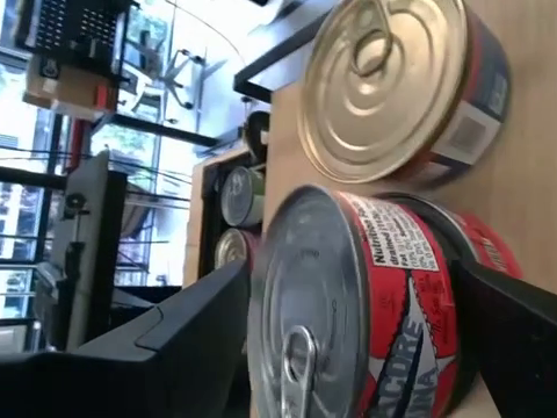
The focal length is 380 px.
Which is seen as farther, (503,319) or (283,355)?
(283,355)

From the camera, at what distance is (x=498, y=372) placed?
0.077 meters

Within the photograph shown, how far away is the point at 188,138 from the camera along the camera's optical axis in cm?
259.8

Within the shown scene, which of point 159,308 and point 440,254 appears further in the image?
point 440,254

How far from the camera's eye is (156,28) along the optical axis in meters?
3.099

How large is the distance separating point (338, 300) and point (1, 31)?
3686 millimetres

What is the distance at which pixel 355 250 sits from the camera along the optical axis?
0.092m

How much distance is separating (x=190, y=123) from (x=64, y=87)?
1.216 m

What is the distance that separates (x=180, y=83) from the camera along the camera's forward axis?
3183 mm

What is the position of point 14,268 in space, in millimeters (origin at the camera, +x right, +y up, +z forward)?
(-1842, -421, 2837)

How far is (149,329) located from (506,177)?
13.7 cm

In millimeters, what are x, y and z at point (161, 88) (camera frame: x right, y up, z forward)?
(-930, 970, 3149)

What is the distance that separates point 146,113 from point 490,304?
3355 mm

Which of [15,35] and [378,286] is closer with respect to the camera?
[378,286]

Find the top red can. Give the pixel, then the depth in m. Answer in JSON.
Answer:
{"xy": [346, 314], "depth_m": 0.093}

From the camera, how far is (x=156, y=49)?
3.078m

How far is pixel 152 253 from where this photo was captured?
3334 millimetres

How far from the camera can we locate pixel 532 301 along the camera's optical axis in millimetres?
70
